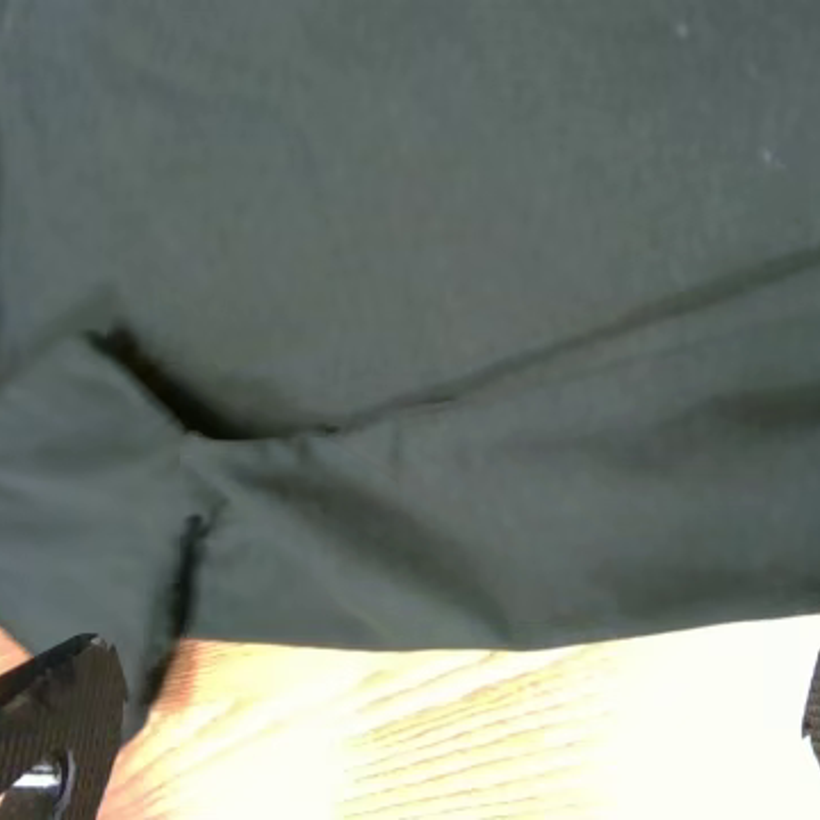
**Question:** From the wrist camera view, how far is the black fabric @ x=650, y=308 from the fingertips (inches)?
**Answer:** 7.0

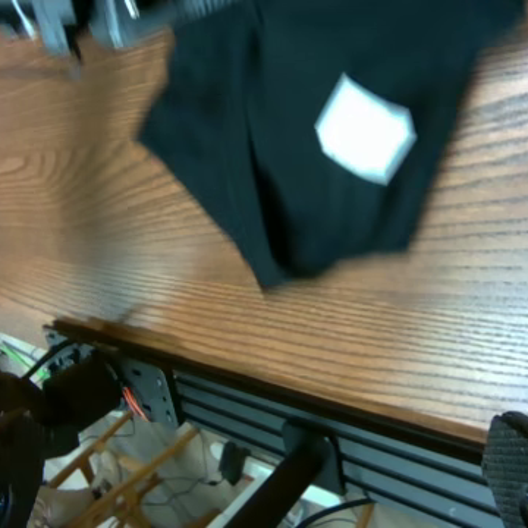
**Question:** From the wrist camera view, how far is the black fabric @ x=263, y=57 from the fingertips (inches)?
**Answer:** 9.5

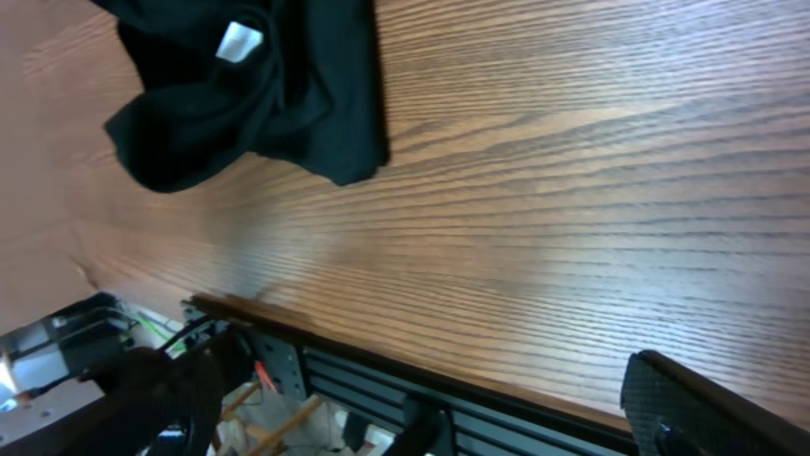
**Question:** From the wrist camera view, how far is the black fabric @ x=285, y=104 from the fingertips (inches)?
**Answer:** 10.9

